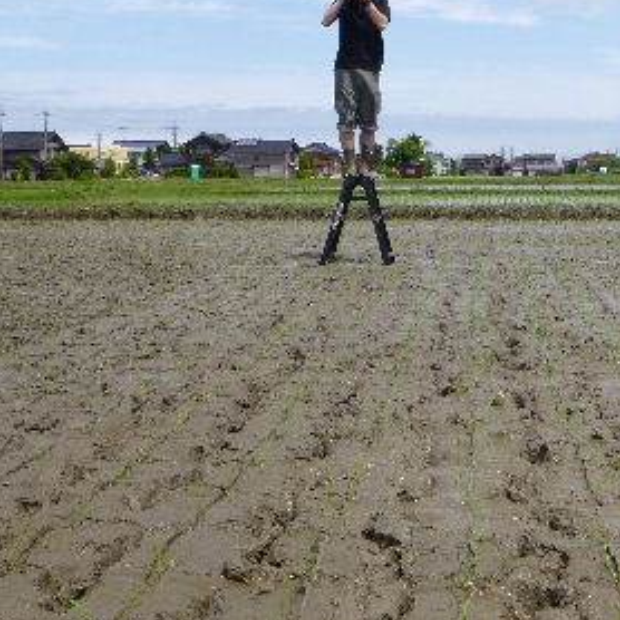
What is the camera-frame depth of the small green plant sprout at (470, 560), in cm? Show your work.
Edge pixels: (475, 535), (467, 592)
Actual size across the line of sight ≈ 17.8 cm
Size in pixels = √((475 − 467)² + (592 − 535)²) = 58 px
Focal length ≈ 1230 px
Depth = focal length × actual size / size in pixels = 1230 × 17.8 / 58 = 377.5 cm
